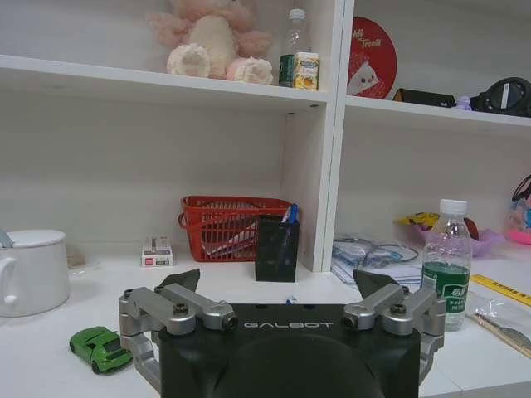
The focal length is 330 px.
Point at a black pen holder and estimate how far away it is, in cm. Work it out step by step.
Location: (277, 245)
Endpoints: (256, 247), (297, 250)
Apparent size = sqrt((297 - 256)^2 + (250 - 247)^2) = 41 px
Physical size ≈ 7.2 cm
Distance = focal length * physical size / apparent size = 330 * 7.2 / 41 = 58.0 cm
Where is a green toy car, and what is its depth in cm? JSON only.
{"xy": [96, 344], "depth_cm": 32.6}
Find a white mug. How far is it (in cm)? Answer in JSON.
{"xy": [34, 267], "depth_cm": 41.1}
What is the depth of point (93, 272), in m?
0.574
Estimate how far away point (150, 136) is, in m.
0.750
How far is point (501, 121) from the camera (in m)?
0.697
